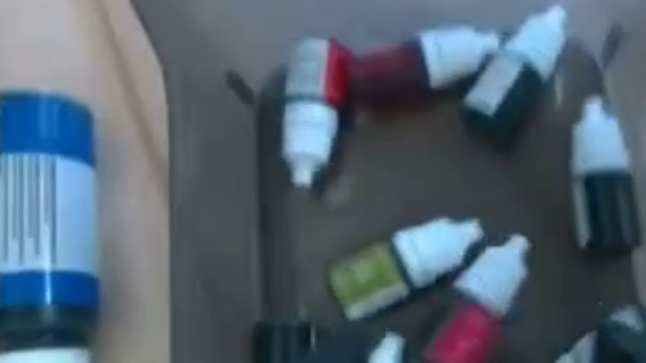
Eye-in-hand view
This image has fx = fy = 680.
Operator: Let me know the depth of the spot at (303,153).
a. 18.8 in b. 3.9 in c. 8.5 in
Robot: c.
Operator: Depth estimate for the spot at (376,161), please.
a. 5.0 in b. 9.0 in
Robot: b.
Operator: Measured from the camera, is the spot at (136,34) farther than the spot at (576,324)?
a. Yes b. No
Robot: a.
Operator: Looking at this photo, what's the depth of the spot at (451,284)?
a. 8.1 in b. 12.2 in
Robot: a.
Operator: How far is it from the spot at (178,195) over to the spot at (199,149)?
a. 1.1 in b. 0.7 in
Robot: b.
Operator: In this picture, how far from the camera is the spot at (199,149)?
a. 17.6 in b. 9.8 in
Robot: b.
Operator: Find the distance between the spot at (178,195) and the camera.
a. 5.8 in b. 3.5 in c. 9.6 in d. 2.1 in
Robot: c.
